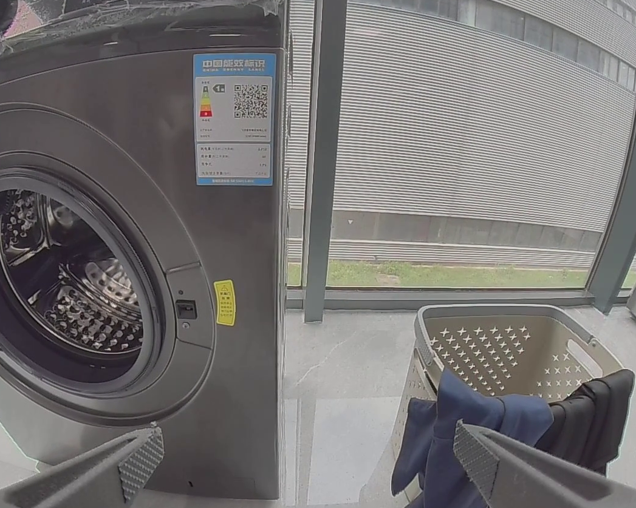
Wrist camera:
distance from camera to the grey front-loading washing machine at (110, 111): 23 cm
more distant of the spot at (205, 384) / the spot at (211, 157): the spot at (205, 384)
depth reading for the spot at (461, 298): 127 cm
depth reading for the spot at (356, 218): 116 cm
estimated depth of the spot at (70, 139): 24 cm
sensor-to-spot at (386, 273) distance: 126 cm
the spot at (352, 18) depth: 87 cm
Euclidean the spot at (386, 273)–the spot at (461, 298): 35 cm
